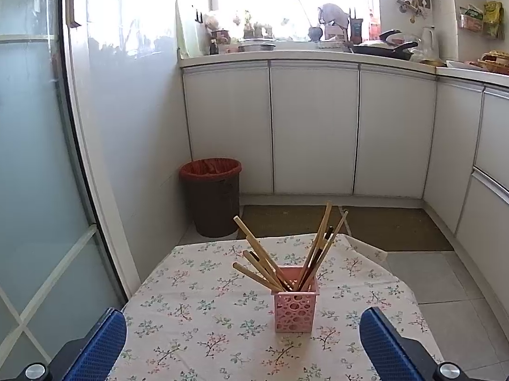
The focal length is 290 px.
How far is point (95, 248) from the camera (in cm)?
51.0
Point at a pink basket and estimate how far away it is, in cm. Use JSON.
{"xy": [295, 308], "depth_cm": 46.5}
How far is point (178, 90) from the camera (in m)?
1.145
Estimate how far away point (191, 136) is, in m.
1.325
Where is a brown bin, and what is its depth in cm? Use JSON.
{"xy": [209, 180], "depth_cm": 111.7}
